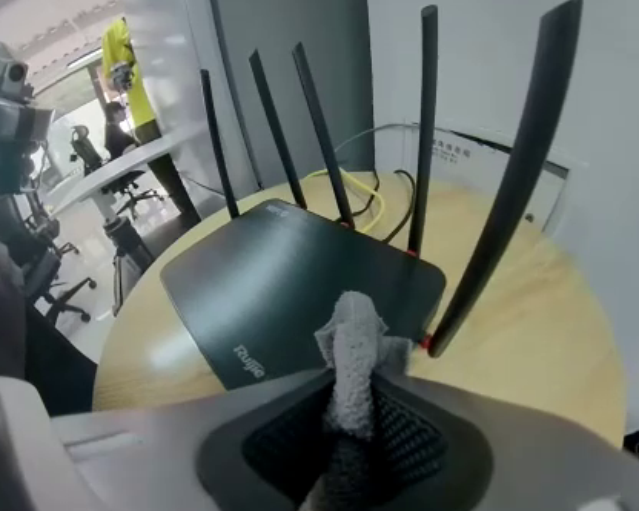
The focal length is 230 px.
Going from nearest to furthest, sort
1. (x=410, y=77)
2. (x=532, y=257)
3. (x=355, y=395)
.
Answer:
(x=355, y=395) < (x=532, y=257) < (x=410, y=77)

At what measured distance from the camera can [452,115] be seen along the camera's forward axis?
32.4 centimetres

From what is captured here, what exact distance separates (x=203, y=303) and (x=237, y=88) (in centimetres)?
39.9

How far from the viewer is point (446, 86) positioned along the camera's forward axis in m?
0.303

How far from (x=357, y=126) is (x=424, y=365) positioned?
683mm

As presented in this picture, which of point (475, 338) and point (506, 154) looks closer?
point (475, 338)

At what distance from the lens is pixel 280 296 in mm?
184

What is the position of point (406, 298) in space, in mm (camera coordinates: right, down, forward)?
(64, 32, 162)

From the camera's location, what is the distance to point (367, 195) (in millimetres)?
361

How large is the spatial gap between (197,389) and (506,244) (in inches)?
9.60

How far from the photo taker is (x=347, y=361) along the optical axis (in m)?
0.093

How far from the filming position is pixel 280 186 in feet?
1.460

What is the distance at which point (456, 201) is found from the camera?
318 mm

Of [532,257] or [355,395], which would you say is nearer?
[355,395]

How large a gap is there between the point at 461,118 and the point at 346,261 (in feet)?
1.107

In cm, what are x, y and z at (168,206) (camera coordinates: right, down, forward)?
(-171.8, -55.1, 240.3)

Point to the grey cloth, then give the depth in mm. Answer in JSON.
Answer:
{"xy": [355, 358], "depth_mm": 93}

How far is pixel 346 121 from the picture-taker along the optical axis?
1.992ft
